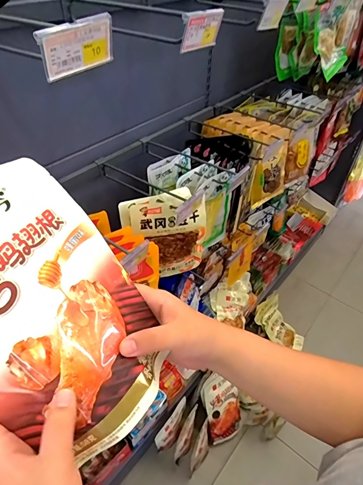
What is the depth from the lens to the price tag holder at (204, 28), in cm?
43.1
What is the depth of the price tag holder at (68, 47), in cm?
31.9
